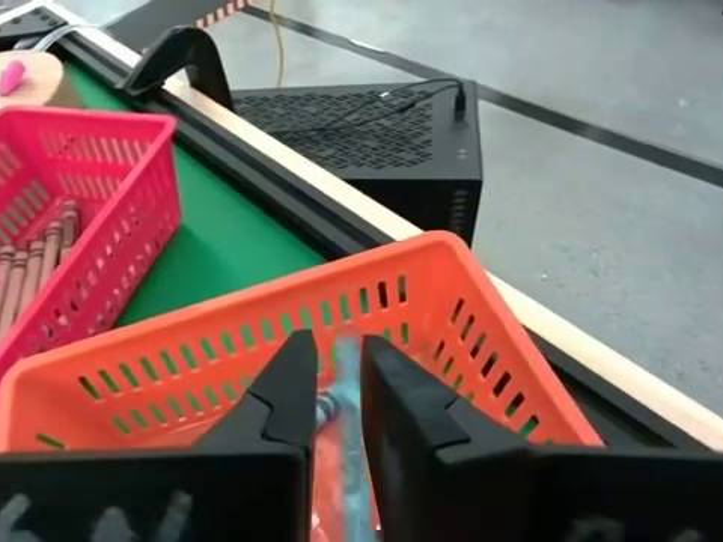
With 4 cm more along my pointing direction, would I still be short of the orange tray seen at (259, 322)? Yes.
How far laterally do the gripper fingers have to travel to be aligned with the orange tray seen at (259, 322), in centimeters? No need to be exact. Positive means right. -2
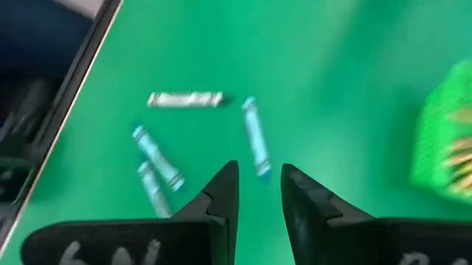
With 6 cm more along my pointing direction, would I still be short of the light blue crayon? Yes.
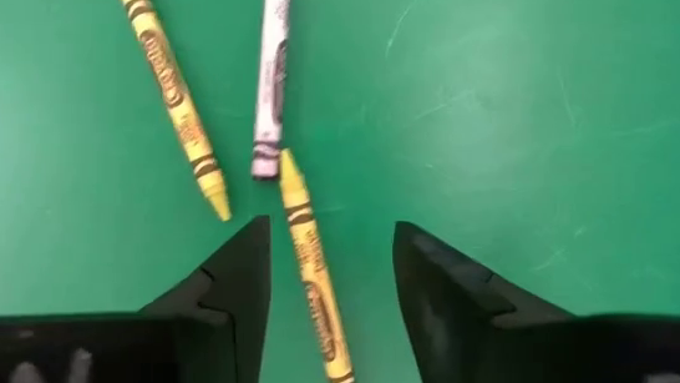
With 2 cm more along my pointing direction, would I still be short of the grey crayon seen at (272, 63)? Yes.
